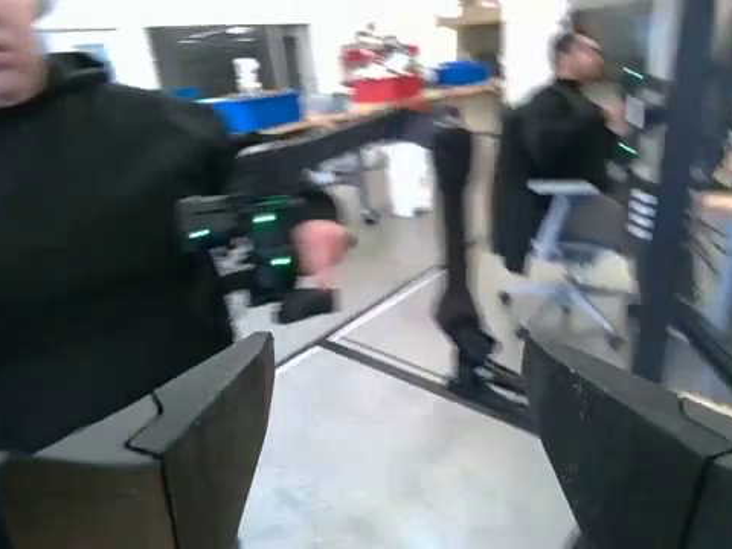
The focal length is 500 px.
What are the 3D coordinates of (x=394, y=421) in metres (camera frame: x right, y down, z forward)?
(0.112, 0.592, 2.004)

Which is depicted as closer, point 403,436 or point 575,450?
point 575,450

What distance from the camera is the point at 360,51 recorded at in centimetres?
459.6

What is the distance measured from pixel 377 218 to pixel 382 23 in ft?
6.675

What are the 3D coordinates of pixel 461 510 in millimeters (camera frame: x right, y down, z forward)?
(302, 748, 1579)

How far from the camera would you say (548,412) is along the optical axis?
0.314 feet

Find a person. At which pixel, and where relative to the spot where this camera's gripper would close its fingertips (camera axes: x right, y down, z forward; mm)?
(26,229), offset (-346, -62, 374)

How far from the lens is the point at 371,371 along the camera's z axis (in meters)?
2.357

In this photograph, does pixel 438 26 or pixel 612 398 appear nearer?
pixel 612 398

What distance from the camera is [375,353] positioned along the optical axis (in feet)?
8.196

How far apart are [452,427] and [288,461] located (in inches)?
25.12

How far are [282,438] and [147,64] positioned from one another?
3544 mm

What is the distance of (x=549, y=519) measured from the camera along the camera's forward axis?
152.1 centimetres

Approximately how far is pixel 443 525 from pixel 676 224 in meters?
1.325

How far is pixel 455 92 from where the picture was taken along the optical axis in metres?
4.715

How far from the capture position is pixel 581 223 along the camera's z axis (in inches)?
87.74

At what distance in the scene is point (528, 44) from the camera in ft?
15.420

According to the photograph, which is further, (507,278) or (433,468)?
(507,278)
